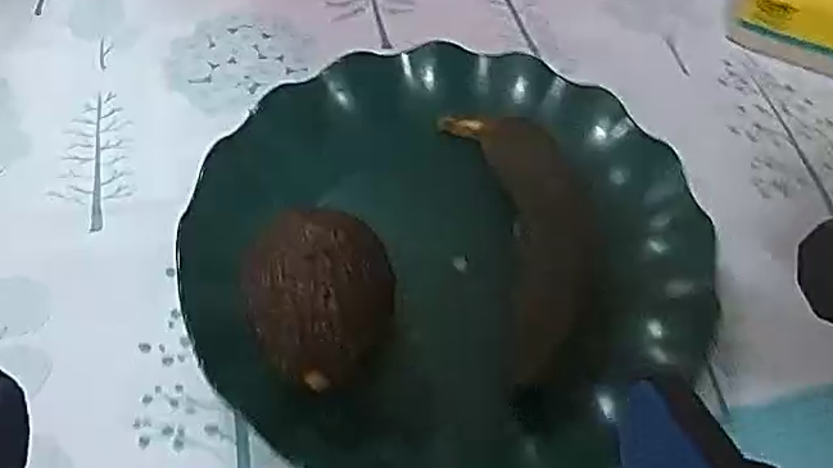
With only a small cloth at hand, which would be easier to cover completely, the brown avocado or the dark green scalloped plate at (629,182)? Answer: the brown avocado
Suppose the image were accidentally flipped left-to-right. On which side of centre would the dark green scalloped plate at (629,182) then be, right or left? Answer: left
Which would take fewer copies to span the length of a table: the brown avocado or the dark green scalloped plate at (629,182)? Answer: the dark green scalloped plate
